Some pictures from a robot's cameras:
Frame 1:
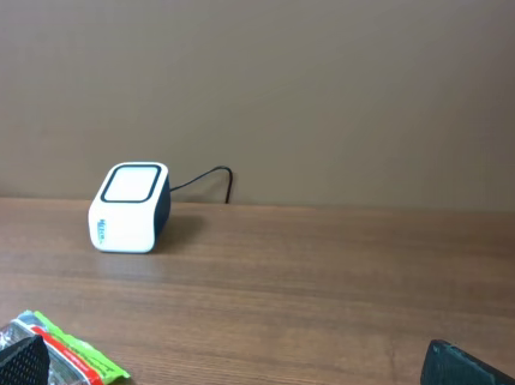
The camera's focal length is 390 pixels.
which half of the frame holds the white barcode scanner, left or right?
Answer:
left
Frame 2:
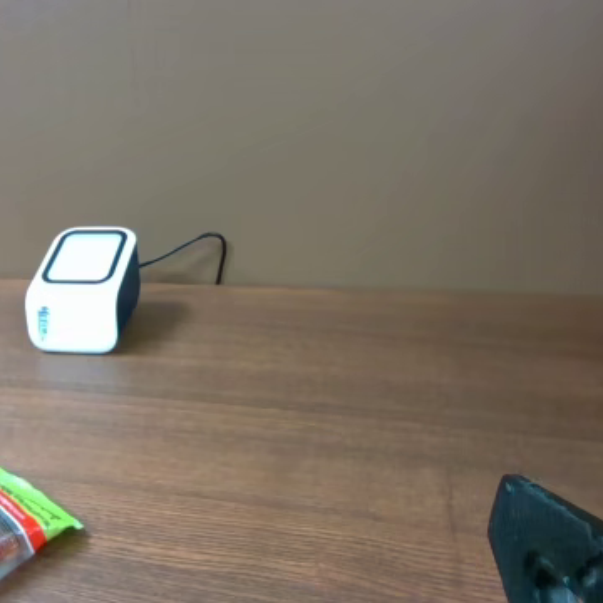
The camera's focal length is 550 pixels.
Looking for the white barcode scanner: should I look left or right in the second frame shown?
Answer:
left
